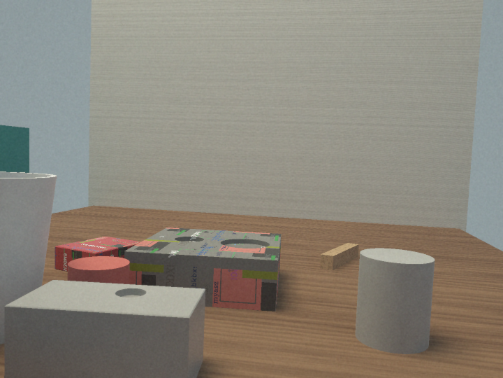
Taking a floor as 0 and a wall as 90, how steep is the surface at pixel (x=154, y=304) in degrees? 0
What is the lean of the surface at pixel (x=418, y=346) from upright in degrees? 0
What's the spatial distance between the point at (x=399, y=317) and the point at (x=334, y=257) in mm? 207
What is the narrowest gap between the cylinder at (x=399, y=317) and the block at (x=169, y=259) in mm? 63
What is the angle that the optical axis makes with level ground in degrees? 4
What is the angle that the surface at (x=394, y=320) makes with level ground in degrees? 90
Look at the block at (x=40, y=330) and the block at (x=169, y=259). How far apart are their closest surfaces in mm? 90
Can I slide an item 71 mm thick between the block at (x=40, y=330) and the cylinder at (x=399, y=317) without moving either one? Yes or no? Yes
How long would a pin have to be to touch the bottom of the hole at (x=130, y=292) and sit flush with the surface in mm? 4
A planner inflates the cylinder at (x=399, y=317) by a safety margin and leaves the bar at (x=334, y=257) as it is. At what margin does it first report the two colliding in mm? 156
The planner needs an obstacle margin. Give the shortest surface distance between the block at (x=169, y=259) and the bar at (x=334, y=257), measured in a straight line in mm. 50
